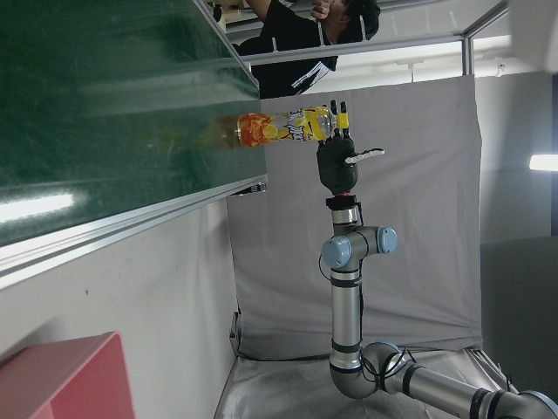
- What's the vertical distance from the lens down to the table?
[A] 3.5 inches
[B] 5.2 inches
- B
